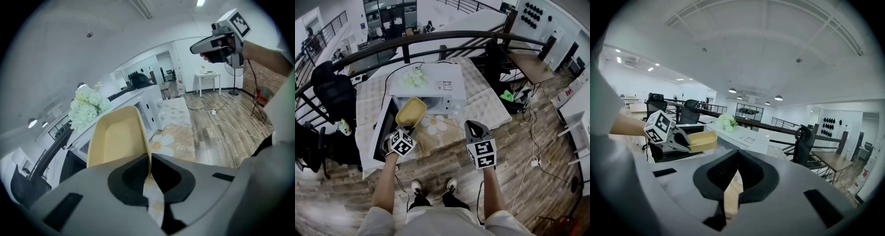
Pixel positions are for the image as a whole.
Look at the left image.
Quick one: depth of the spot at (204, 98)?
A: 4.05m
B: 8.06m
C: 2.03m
C: 2.03m

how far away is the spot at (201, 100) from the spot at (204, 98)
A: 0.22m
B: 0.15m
A: 0.22m

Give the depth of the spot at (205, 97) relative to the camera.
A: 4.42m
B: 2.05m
B: 2.05m

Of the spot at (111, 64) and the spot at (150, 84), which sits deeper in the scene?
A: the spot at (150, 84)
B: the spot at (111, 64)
B: the spot at (111, 64)

